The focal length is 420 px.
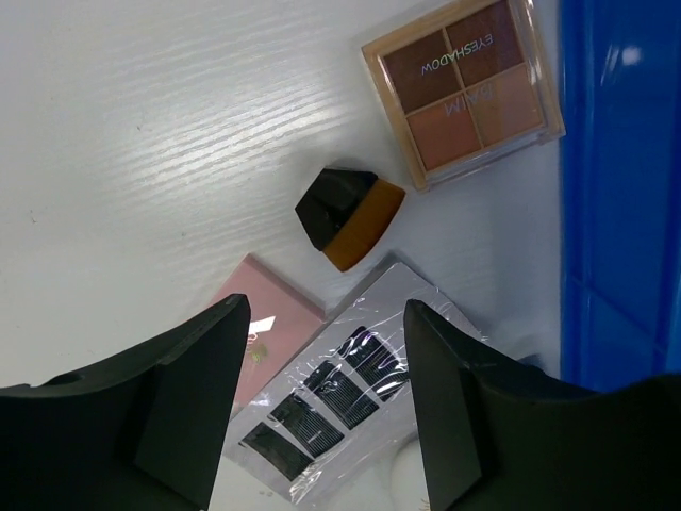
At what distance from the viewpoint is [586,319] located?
0.631 feet

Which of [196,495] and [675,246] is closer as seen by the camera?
[196,495]

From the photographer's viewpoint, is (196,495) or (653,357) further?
(653,357)

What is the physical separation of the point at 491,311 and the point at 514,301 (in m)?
0.01

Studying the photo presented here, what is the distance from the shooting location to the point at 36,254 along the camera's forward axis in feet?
0.71

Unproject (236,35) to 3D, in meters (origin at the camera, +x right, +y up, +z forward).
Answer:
(-0.044, 0.096, 0.177)

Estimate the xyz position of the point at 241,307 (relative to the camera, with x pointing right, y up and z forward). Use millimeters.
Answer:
(-34, -16, 143)

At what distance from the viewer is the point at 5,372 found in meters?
0.25

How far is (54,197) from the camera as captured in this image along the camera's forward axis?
0.21 metres

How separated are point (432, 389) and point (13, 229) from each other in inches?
8.91

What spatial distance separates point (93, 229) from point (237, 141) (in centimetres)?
9.0

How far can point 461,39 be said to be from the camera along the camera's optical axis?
16.9 cm

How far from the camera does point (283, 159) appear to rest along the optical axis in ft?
0.64

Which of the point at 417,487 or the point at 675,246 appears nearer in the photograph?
the point at 675,246

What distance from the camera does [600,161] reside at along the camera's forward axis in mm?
162

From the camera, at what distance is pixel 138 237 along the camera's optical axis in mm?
212

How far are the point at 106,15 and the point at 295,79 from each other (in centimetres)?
8.4

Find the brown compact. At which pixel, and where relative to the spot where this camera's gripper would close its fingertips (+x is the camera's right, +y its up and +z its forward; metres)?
(463, 91), offset (0.058, 0.088, 0.026)
